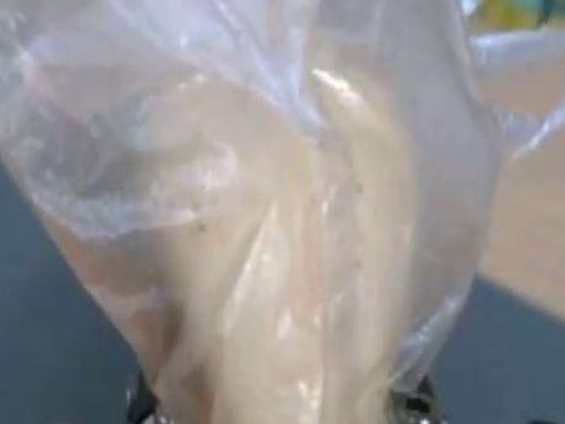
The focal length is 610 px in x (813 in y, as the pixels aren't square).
Prompt: I need to know if pixel (18,297) is closer than 30 centimetres to the camera. Return JSON.
Response: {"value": true}

Prompt: How much further from the lens than pixel (555,314) is pixel (531,205), in centimeters? Roughly is fine. Return JSON.
Response: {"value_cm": 5}

Prompt: Find the distance between pixel (18,403) and pixel (526,210). Measure in centimeters. Roughly is fine. Return JSON.
Response: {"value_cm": 22}

Prompt: Camera-wise, pixel (526,210) or pixel (18,403), which is closer? Return JSON.
Response: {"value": "pixel (18,403)"}

Prompt: What is the distance between the camera and pixel (556,343), in centimeters? Roughly is fine. Return JSON.
Response: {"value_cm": 23}

Prompt: What's the spatial distance between pixel (531,205) and pixel (555,314), in centimeters? Roughly is fine. Return JSON.
Response: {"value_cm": 6}

Prompt: distance camera pixel (548,393)
Measure in centimeters. Roughly is fine. Return JSON.
Response: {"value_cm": 21}

